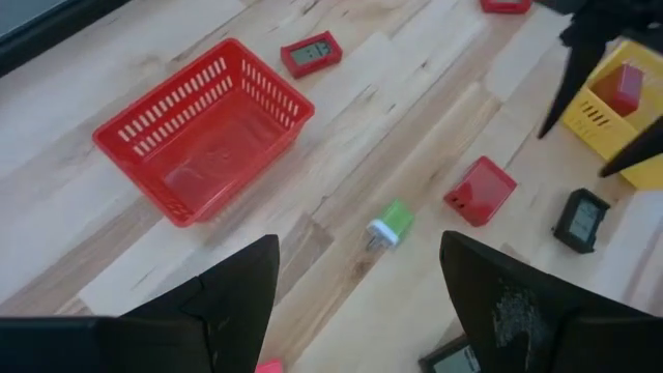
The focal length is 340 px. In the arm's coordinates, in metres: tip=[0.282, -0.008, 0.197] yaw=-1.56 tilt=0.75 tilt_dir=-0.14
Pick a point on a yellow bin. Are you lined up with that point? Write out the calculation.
Yellow bin: at (606, 130)
Where the gripper would land if lowered straight down: (314, 300)
Gap right in the picture ~ 0.310 m
Gap up in the picture ~ 0.173 m
Picture right, in the arm's axes = (cos(yaw), sin(yaw)) = (cos(-1.56), sin(-1.56)) = (0.011, -1.000)
Picture up, in the arm's axes = (-sin(yaw), cos(yaw)) = (1.000, 0.011)
Move = gap right * picture right + gap up * picture up = 0.310 * (0.011, -1.000) + 0.173 * (1.000, 0.011) = (0.176, -0.308) m
Target = tip + move = (0.282, -0.008) + (0.176, -0.308) = (0.458, -0.316) m
Length of the move = sqrt(0.176**2 + (-0.308)**2) = 0.355 m
Lined up (within 0.02 m)? 0.355 >= 0.02, so no
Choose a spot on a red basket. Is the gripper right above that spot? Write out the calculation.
Red basket: at (192, 141)
Where the gripper would land if lowered straight down: (314, 300)
Gap right in the picture ~ -0.126 m
Gap up in the picture ~ 0.150 m
Picture right, in the arm's axes = (cos(yaw), sin(yaw)) = (cos(-1.56), sin(-1.56)) = (0.011, -1.000)
Picture up, in the arm's axes = (-sin(yaw), cos(yaw)) = (1.000, 0.011)
Move = gap right * picture right + gap up * picture up = -0.126 * (0.011, -1.000) + 0.150 * (1.000, 0.011) = (0.149, 0.128) m
Target = tip + move = (0.282, -0.008) + (0.149, 0.128) = (0.431, 0.120) m
Length of the move = sqrt(0.149**2 + 0.128**2) = 0.196 m
Lined up (within 0.02 m)? 0.196 >= 0.02, so no
